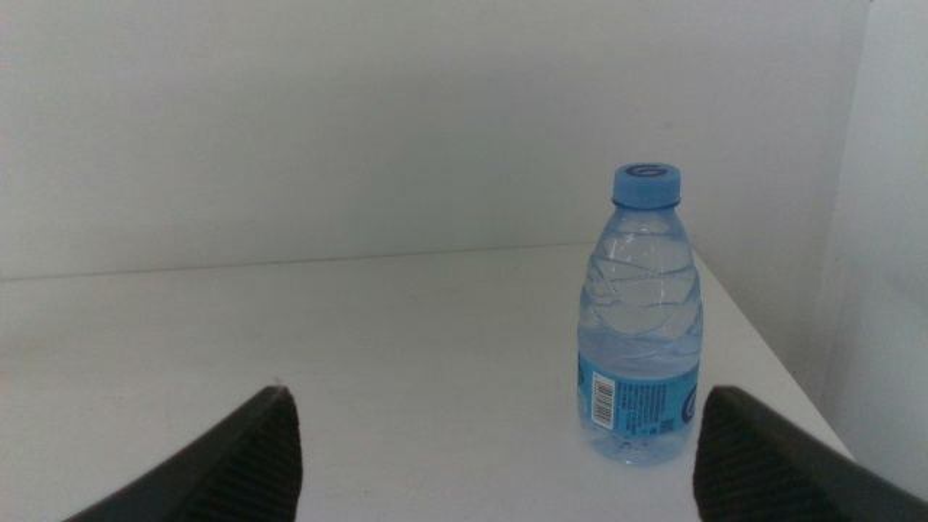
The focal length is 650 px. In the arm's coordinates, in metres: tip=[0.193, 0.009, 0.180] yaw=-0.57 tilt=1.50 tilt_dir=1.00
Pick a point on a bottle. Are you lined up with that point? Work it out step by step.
Bottle: at (640, 328)
Going straight down, the gripper lands: below the image
Gap right in the image ≈ 0.080 m
Gap up in the image ≈ 0.197 m
Image right, in the arm's axes = (cos(yaw), sin(yaw)) = (cos(-0.57), sin(-0.57)) = (0.842, -0.540)
Image up, in the arm's axes = (-sin(yaw), cos(yaw)) = (0.540, 0.842)
Move = gap right × image right + gap up × image up = 0.080 × (0.842, -0.540) + 0.197 × (0.540, 0.842) = (0.174, 0.123) m
New position = tip + move = (0.193, 0.009) + (0.174, 0.123) = (0.367, 0.132) m
Length of the move = √(0.174² + 0.123²) = 0.213 m
Lined up (within 0.02 m)? 0.213 ≥ 0.02, so no
